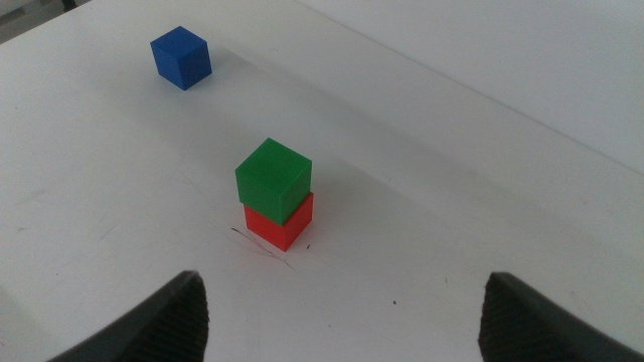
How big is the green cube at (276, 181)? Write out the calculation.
Actual span ~ 6.9 cm
Opposite edges: (243, 162), (304, 198)
Span in pixels = sqrt((304 - 243)**2 + (198 - 162)**2) = 71 px
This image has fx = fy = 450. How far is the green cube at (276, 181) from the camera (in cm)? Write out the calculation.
Depth = focal length * actual span / span in pixels = 450 * 6.9 / 71 = 43.7 cm
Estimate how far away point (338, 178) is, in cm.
53.7
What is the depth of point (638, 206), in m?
0.541
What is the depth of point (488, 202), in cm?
53.3
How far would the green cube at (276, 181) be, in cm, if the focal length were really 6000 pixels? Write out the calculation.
Depth = focal length * actual span / span in pixels = 6000 * 6.9 / 71 = 583.1 cm
